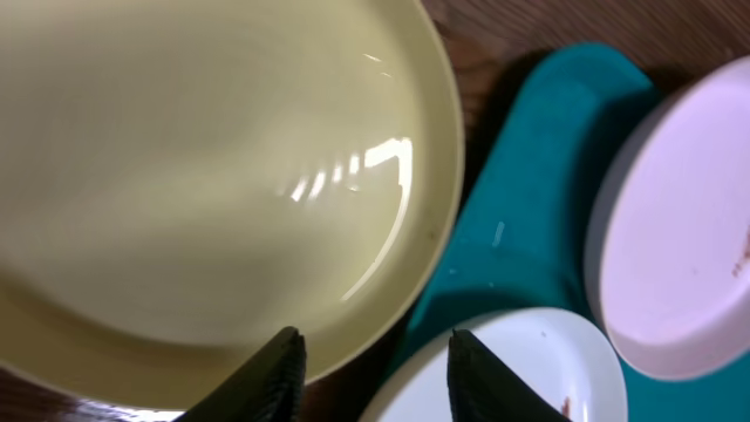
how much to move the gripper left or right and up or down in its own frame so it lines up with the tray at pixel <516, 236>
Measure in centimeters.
The sideways and vertical offset from the gripper's axis to the tray at pixel <516, 236> is 7.4 cm to the right and 2.8 cm down.
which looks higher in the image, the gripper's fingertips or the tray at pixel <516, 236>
In the image, the tray at pixel <516, 236> appears higher than the gripper's fingertips.
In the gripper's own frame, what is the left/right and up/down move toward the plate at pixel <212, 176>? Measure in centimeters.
Just 6.3 cm to the left and 2.0 cm up.
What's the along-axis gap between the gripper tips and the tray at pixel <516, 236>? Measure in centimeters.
About 10.4 cm.
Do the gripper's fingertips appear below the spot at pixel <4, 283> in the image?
Yes.
